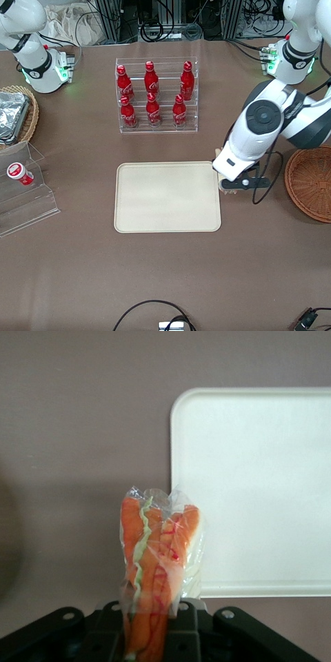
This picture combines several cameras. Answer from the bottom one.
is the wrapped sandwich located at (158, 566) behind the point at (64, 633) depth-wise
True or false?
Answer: true
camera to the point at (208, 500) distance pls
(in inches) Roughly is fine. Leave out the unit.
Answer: 13
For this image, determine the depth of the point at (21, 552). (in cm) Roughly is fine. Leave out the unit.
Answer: 37
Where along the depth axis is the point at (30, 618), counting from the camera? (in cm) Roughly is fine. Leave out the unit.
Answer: 39
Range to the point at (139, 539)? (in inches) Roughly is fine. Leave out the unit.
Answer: 6
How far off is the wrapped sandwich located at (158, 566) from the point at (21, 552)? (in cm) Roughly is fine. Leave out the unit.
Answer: 31
